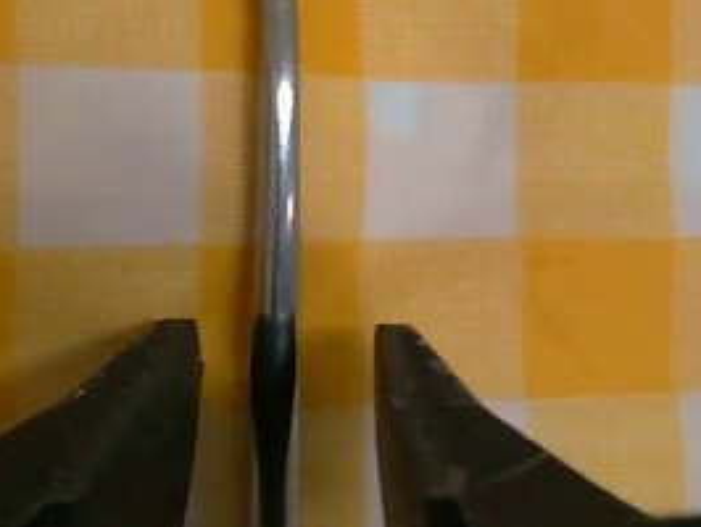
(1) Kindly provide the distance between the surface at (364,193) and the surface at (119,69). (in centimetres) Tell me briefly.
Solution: Straight-line distance, the surface at (364,193) to the surface at (119,69): 4.0 centimetres.
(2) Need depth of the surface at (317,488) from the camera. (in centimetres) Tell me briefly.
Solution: From the viewpoint of this photo, the surface at (317,488) is 15.5 centimetres away.
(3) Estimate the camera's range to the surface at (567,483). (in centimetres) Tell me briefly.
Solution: The surface at (567,483) is at a depth of 8.7 centimetres.
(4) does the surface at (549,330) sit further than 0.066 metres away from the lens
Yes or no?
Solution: Yes
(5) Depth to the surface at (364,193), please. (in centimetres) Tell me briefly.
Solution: In this image, the depth of the surface at (364,193) is roughly 15.5 centimetres.
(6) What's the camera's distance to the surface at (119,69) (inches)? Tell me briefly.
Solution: In this image, the depth of the surface at (119,69) is roughly 5.6 inches.
